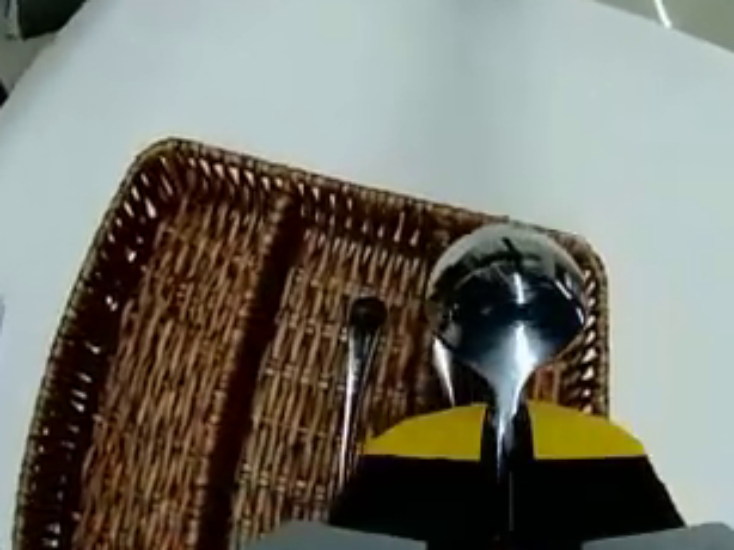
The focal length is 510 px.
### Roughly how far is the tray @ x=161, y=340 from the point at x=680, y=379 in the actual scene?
298 millimetres

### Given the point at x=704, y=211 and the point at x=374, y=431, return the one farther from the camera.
It's the point at x=704, y=211.

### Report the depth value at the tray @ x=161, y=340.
Close to 256 millimetres.

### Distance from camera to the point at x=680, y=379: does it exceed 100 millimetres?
Yep

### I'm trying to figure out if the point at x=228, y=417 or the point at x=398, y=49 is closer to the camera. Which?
Pretty sure it's the point at x=228, y=417.

